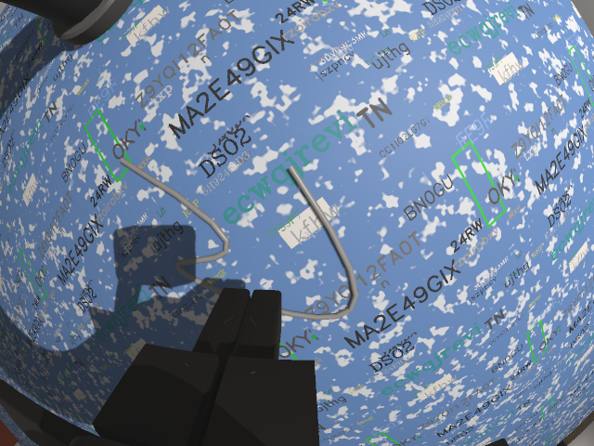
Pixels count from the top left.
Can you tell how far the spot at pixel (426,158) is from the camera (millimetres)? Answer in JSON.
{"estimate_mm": 147}
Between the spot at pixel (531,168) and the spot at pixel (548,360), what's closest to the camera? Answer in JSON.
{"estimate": "spot at pixel (531,168)"}
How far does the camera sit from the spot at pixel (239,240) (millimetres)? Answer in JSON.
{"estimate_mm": 163}
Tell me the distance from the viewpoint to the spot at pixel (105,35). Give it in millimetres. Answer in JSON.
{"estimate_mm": 137}
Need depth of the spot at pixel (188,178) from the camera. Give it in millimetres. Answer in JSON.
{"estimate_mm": 157}
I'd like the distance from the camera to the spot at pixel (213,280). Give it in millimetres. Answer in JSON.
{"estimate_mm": 170}
